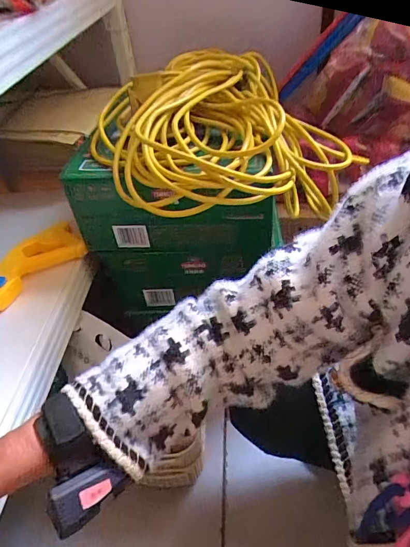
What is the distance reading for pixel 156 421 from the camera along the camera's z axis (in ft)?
1.07

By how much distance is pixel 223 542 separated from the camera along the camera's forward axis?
0.61m

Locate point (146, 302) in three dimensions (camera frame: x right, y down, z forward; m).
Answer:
(-0.094, 0.047, 0.617)

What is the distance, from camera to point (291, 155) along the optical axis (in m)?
0.47

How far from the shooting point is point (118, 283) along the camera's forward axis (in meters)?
0.60

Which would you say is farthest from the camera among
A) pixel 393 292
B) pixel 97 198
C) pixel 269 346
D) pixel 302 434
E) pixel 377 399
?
pixel 302 434

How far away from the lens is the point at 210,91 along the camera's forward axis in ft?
1.73

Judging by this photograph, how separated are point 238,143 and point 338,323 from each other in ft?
1.03

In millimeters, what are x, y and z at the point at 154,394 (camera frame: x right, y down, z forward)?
(-43, 102, 319)

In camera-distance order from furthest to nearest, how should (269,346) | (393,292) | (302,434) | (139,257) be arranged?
(302,434)
(139,257)
(269,346)
(393,292)

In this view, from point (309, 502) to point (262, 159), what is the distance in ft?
1.81

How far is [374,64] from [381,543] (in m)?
0.71

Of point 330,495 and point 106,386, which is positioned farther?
point 330,495

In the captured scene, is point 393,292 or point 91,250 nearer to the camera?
point 393,292

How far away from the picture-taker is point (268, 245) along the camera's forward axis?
532 millimetres

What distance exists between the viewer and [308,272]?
295mm

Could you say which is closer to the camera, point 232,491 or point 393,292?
point 393,292

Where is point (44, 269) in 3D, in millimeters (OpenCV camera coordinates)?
(-237, -7, 564)

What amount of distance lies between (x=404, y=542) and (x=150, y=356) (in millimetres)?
218

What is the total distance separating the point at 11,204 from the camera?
30.31 inches

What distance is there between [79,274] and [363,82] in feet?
1.98

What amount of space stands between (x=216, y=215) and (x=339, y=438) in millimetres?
301

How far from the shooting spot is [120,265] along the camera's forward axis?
1.899 feet
